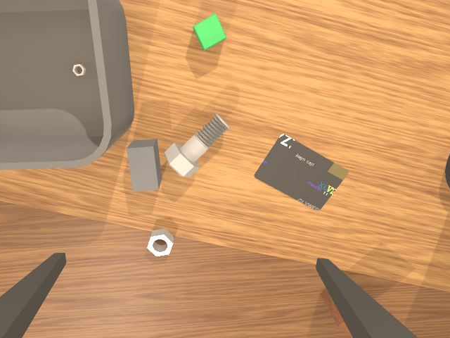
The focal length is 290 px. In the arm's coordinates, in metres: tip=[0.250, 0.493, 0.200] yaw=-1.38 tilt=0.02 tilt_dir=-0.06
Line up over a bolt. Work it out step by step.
Bolt: pixel (195, 147)
Spot straight below the gripper: (192, 151)
Offset right in the picture: about 0.003 m
Offset up in the picture: about 0.005 m
Picture right, in the arm's axes = (cos(yaw), sin(yaw)) = (cos(-1.38), sin(-1.38)) = (0.190, -0.982)
Picture up, in the arm's axes = (-sin(yaw), cos(yaw)) = (0.982, 0.190)
Move = offset right * picture right + offset up * picture up = 0.003 * (0.190, -0.982) + 0.005 * (0.982, 0.190) = (0.005, -0.002) m
New position = tip + move = (0.250, 0.493) + (0.005, -0.002) = (0.255, 0.491) m
Distance to move = sqrt(0.005^2 + (-0.002)^2) = 0.005 m
Lined up already (within 0.02 m)? 0.005 < 0.02, so yes
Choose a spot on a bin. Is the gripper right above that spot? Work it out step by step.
Bin: pixel (9, 83)
Spot straight below the gripper: (192, 151)
Offset right in the picture: about -0.174 m
Offset up in the picture: about 0.057 m
Picture right, in the arm's axes = (cos(yaw), sin(yaw)) = (cos(-1.38), sin(-1.38)) = (0.190, -0.982)
Picture up, in the arm's axes = (-sin(yaw), cos(yaw)) = (0.982, 0.190)
Move = offset right * picture right + offset up * picture up = -0.174 * (0.190, -0.982) + 0.057 * (0.982, 0.190) = (0.023, 0.182) m
New position = tip + move = (0.250, 0.493) + (0.023, 0.182) = (0.273, 0.675) m
Distance to move = sqrt(0.023^2 + 0.182^2) = 0.183 m
Lined up (within 0.02 m)? 0.183 >= 0.02, so no
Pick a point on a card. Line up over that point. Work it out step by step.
Card: pixel (300, 172)
Spot straight below the gripper: (192, 151)
Offset right in the picture: about 0.115 m
Offset up in the picture: about -0.027 m
Picture right, in the arm's axes = (cos(yaw), sin(yaw)) = (cos(-1.38), sin(-1.38)) = (0.190, -0.982)
Picture up, in the arm's axes = (-sin(yaw), cos(yaw)) = (0.982, 0.190)
Move = offset right * picture right + offset up * picture up = 0.115 * (0.190, -0.982) + (-0.027) * (0.982, 0.190) = (-0.005, -0.118) m
New position = tip + move = (0.250, 0.493) + (-0.005, -0.118) = (0.245, 0.375) m
Distance to move = sqrt((-0.005)^2 + (-0.118)^2) = 0.118 m
Lined up already (within 0.02 m)? 0.118 >= 0.02, so no
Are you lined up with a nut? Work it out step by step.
Nut: pixel (160, 248)
Spot straight below the gripper: (192, 151)
Offset right in the picture: about -0.033 m
Offset up in the picture: about -0.120 m
Picture right, in the arm's axes = (cos(yaw), sin(yaw)) = (cos(-1.38), sin(-1.38)) = (0.190, -0.982)
Picture up, in the arm's axes = (-sin(yaw), cos(yaw)) = (0.982, 0.190)
Move = offset right * picture right + offset up * picture up = -0.033 * (0.190, -0.982) + (-0.120) * (0.982, 0.190) = (-0.124, 0.010) m
New position = tip + move = (0.250, 0.493) + (-0.124, 0.010) = (0.126, 0.503) m
Distance to move = sqrt((-0.124)^2 + 0.010^2) = 0.124 m
Lined up (within 0.02 m)? 0.124 >= 0.02, so no
